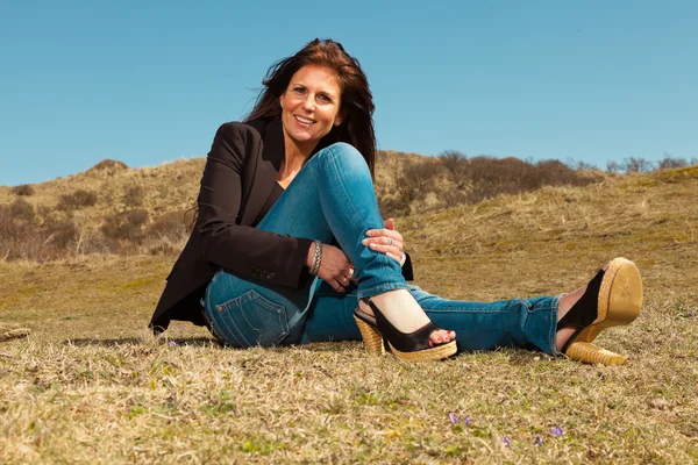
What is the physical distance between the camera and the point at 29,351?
2.49 meters

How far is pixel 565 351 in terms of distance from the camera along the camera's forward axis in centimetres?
277

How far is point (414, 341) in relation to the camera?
266cm

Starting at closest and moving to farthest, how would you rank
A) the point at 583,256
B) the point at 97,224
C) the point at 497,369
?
1. the point at 497,369
2. the point at 583,256
3. the point at 97,224

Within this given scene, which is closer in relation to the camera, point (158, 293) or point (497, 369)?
point (497, 369)

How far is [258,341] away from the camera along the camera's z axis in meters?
3.10

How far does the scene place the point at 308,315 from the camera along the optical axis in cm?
324

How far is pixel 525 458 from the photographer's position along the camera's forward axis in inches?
70.5

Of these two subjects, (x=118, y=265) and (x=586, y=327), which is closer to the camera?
(x=586, y=327)

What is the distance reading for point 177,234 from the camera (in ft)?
57.9

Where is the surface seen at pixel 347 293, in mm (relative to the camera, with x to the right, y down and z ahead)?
(-8, 294, 3121)

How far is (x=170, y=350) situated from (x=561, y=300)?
5.17 ft

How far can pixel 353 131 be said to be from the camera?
3.62 metres

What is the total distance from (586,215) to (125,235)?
72.6 ft

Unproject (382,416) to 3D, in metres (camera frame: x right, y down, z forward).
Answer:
(0.10, 0.55, 1.93)

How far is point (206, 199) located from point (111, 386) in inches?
48.4

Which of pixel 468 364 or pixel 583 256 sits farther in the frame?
pixel 583 256

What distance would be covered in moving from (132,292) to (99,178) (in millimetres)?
32034

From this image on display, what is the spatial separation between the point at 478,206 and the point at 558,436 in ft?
39.3

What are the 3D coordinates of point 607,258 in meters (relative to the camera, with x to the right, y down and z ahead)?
(3.64, 0.37, 9.10)

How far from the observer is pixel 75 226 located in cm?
2845

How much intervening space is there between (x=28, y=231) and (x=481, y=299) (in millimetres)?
19039

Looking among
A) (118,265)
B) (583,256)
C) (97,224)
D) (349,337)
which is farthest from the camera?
(97,224)
